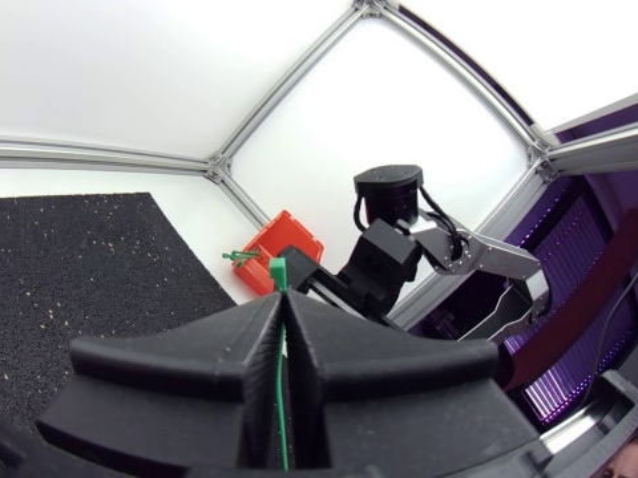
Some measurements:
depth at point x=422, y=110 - 0.768 meters.
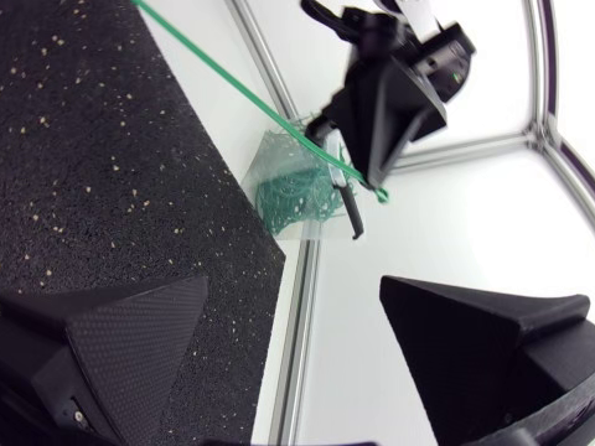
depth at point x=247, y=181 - 0.472 meters.
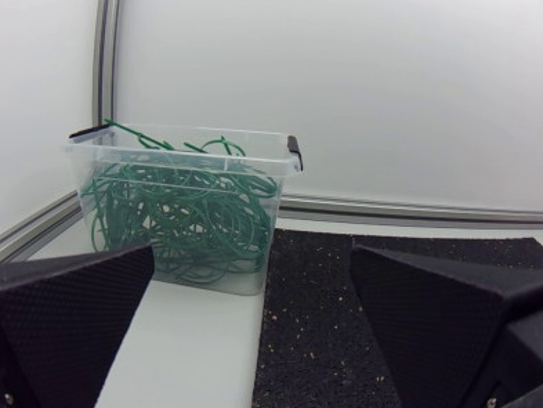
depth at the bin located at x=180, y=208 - 0.330 meters.
